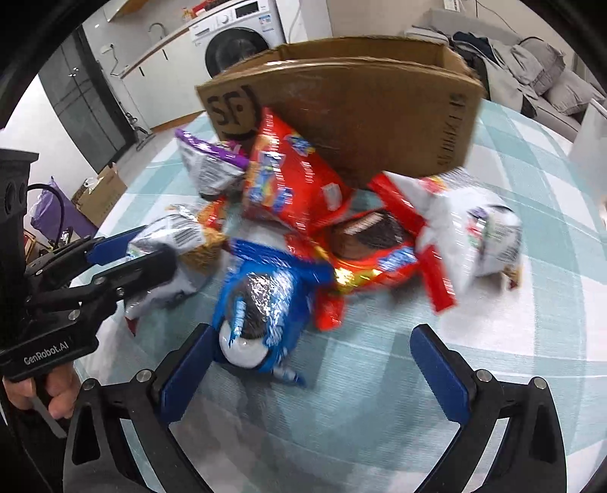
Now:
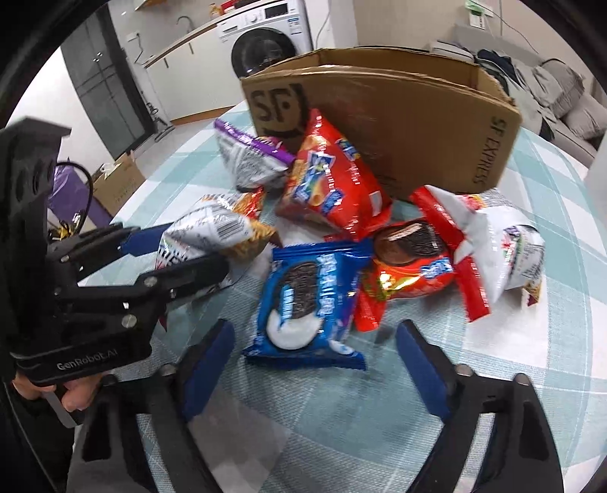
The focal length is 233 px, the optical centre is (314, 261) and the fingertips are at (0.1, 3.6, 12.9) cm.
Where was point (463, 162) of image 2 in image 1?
[424, 144]
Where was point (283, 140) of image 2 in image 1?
[242, 143]
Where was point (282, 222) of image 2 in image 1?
[246, 224]
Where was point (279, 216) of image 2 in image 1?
[244, 218]
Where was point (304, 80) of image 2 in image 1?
[254, 80]
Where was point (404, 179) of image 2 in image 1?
[363, 169]
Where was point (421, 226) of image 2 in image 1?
[381, 216]
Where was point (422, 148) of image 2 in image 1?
[376, 135]
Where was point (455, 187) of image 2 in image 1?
[417, 171]
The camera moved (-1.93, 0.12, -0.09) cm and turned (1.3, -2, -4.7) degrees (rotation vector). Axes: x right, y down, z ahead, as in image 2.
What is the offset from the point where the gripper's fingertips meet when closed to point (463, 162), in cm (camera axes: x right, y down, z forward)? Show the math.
Same point in image 1: (424, 144)
Lens distortion: too large to triangulate
Depth ≈ 11.4 cm
Right of the camera ≈ 9.3 cm
Down from the camera ≈ -6.2 cm
From the fingertips = (right, down, depth) - fingertips = (9.3, -6.2, 11.4) - (0.1, 3.6, 12.9) = (9.2, -9.8, -1.5) cm
Would closing now pinch that exact spot? no
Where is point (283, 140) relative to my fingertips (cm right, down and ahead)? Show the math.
Same point in image 1: (242, 143)
Lens distortion: too large to triangulate
Depth ≈ 17.7 cm
Right of the camera ≈ -2.6 cm
Down from the camera ≈ -10.3 cm
From the fingertips = (right, down, depth) - fingertips = (-2.6, -10.3, 17.7) - (0.1, 3.6, 12.9) = (-2.7, -13.9, 4.8) cm
Would closing now pinch that exact spot? no
